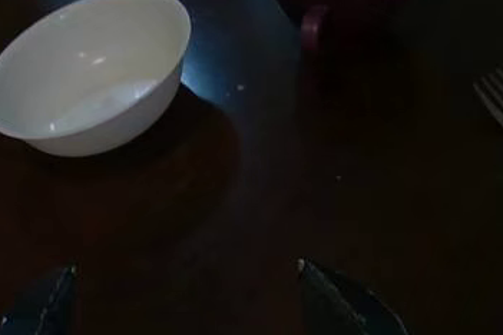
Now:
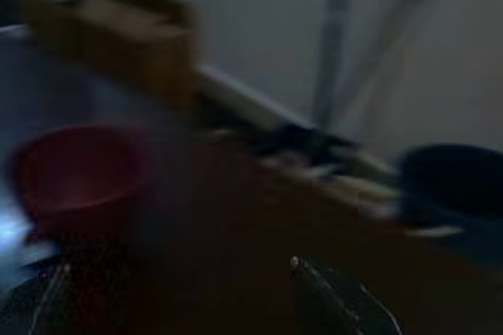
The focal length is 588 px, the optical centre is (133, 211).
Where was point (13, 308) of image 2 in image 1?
on the gripper
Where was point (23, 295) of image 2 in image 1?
on the gripper
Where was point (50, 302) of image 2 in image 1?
on the gripper
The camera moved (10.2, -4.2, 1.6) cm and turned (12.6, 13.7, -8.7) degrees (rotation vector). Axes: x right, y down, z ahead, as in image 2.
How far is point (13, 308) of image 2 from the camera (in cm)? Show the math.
Same point in image 1: it moves with the camera, so can't triangulate
Depth by eye ≈ 8.9 cm
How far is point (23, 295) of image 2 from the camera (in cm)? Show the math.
Same point in image 1: it moves with the camera, so can't triangulate
Depth by eye ≈ 9.3 cm
